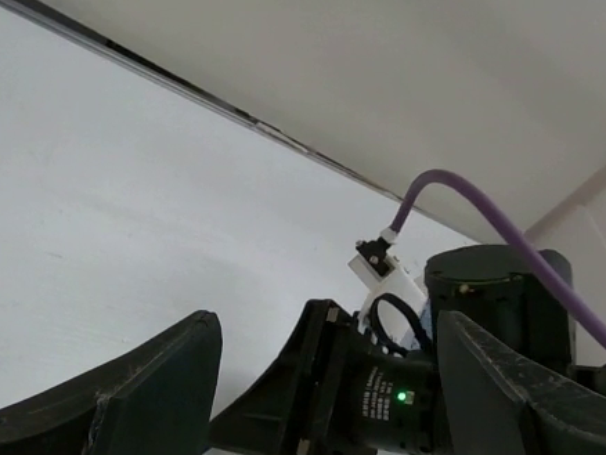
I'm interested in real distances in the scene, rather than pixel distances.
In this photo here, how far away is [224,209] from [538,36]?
1.524 feet

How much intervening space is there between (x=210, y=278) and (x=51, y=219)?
13.3cm

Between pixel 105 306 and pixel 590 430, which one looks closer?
pixel 590 430

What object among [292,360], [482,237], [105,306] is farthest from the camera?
[482,237]

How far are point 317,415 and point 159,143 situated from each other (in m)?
0.357

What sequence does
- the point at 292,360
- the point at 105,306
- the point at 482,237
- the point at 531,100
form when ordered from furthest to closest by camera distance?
the point at 482,237, the point at 531,100, the point at 105,306, the point at 292,360

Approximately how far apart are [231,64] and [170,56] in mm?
69

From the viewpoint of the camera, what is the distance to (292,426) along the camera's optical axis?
298 mm

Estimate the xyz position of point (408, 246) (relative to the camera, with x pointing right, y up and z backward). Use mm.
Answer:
(147, -27, -743)

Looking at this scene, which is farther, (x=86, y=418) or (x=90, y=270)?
(x=90, y=270)

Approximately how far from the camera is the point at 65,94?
20.65 inches

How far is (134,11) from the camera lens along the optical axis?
0.607 m

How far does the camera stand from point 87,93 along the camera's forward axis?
54.3 centimetres

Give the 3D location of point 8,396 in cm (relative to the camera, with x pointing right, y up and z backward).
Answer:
(-17.3, -10.0, -32.7)

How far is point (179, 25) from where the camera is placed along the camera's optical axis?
62.2cm

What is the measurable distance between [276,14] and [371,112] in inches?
7.32

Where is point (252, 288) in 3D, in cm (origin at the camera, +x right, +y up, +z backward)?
(-4.6, -5.7, -50.6)

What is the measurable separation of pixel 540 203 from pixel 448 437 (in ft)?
2.463

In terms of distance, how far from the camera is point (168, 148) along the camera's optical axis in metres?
0.562

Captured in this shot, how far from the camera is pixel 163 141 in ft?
1.860

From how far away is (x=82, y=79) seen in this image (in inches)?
21.70

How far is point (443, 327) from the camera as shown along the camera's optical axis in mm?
138

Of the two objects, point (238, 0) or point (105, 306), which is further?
point (238, 0)
